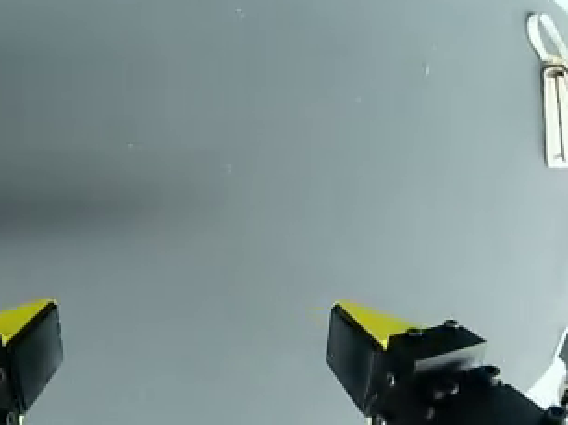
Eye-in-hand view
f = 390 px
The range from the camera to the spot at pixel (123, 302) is 20.6 cm.
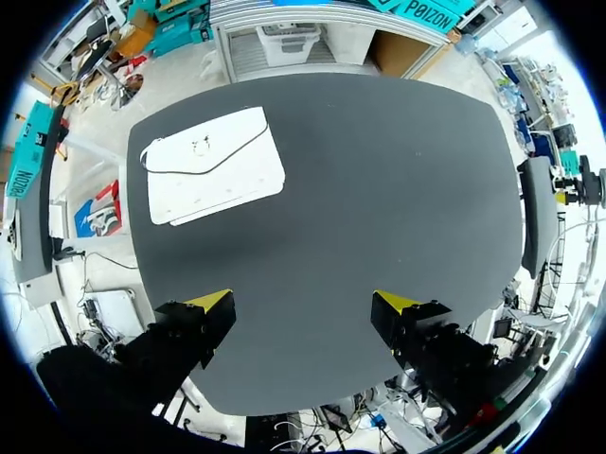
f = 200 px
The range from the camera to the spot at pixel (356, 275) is 32.4 cm.
